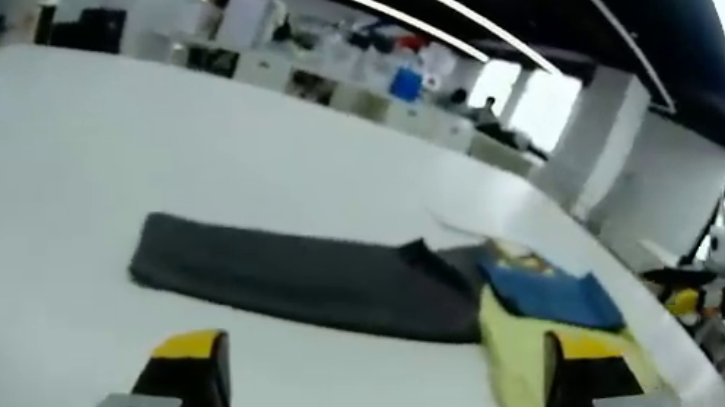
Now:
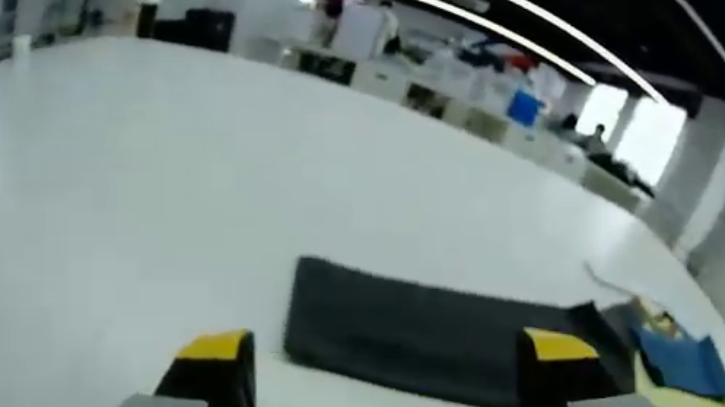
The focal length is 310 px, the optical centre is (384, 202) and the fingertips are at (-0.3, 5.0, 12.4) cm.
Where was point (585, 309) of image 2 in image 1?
[416, 247]
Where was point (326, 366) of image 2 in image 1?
[161, 287]
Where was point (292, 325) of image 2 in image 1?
[138, 259]
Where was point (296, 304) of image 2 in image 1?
[143, 245]
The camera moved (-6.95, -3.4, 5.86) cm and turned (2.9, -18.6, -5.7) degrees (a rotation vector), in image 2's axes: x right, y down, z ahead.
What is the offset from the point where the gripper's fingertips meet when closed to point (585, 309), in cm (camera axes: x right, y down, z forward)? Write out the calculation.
Match in image 1: (416, 247)
Lens distortion: too large to triangulate
Estimated depth: about 25.6 cm
Right of the camera: about 20.8 cm
Down from the camera: about 11.1 cm
From the fingertips = (right, down, depth) - fingertips = (20.8, 11.1, 25.6) - (-0.3, 5.0, 12.4) = (21.1, 6.1, 13.2) cm
Is that point where the fingertips would close? no
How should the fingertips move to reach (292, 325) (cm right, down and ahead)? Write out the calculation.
Match in image 1: (138, 259)
Lens distortion: significant, but it mostly cancels in the depth
With the camera's turn undone = (138, 259) rotated by (-2.9, 18.6, 5.7) degrees = (267, 248)
Parallax in y = 248 - 325 = -77 px
Pixels from centre = 248 - 202 = 46 px
Depth = (focal length * move down - pixels from centre * move ahead) / parallax = (310 * (-3.4) - 46 * 5.86) / (-77) = (-1054 - 269.56) / (-77) = -1323.56 / (-77) = 17.2 cm
Right of the camera: about -5.6 cm
Down from the camera: about 7.4 cm
From the fingertips = (right, down, depth) - fingertips = (-5.6, 7.4, 17.2) - (-0.3, 5.0, 12.4) = (-5.3, 2.4, 4.8) cm
Is that point where the fingertips would close? no
